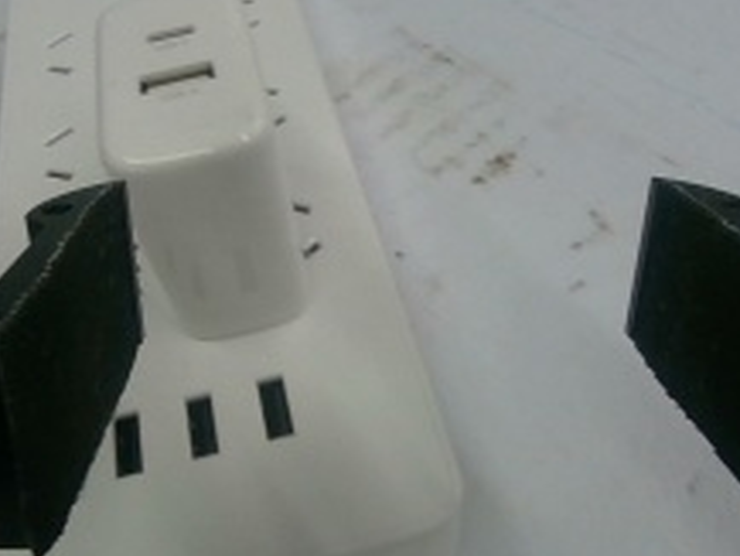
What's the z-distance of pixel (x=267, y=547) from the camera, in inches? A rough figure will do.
5 inches.

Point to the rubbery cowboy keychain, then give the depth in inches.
No rubbery cowboy keychain in view.

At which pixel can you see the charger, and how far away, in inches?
(x=196, y=182), 5 inches

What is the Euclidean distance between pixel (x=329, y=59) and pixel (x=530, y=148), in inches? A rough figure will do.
3 inches.

